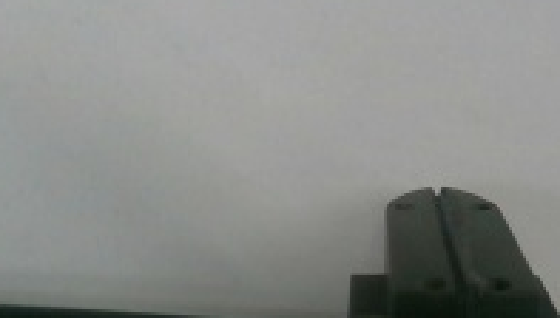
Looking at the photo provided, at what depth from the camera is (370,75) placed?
0.395ft

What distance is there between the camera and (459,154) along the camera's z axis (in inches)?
4.47

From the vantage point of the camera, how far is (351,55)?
122 mm

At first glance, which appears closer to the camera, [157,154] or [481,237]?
[481,237]

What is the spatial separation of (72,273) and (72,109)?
0.105 ft

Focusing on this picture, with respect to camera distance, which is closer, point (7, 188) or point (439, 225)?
point (439, 225)

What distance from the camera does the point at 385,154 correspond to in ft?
0.380

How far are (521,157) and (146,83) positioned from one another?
0.074 m

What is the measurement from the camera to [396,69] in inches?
4.71

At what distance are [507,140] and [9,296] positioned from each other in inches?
3.83

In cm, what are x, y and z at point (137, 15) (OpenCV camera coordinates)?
(-2.7, -2.8, 13.2)

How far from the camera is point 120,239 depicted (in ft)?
0.396

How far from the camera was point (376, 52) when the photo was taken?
12.1 cm

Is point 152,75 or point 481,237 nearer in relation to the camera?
point 481,237

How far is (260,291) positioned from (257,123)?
0.032 m

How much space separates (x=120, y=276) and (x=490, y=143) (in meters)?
0.073

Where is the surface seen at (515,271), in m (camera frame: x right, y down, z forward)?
(0.030, 0.014, 0.074)

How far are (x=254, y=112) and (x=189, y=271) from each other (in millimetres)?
33

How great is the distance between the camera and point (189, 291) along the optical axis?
0.380ft

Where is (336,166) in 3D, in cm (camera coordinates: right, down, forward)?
(1.1, 0.1, 11.7)

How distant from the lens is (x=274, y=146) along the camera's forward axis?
0.394 feet
